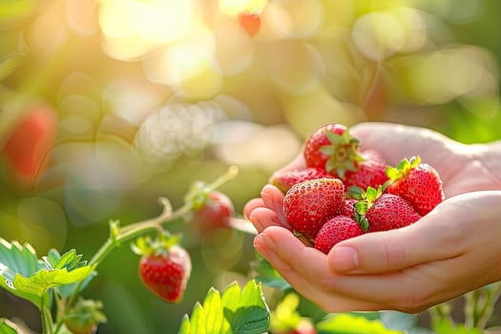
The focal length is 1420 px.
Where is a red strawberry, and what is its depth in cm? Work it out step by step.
Position in the image: (31, 143)
Endpoints: (19, 179), (43, 105)
Apparent span = sqrt((43 - 19)^2 + (179 - 105)^2) = 78 px
True span ≈ 3.9 cm
Depth = focal length * true span / apparent span = 1420 * 3.9 / 78 = 71.0 cm
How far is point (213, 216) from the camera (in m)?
0.509
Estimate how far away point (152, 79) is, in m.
0.797
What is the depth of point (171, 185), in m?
0.769
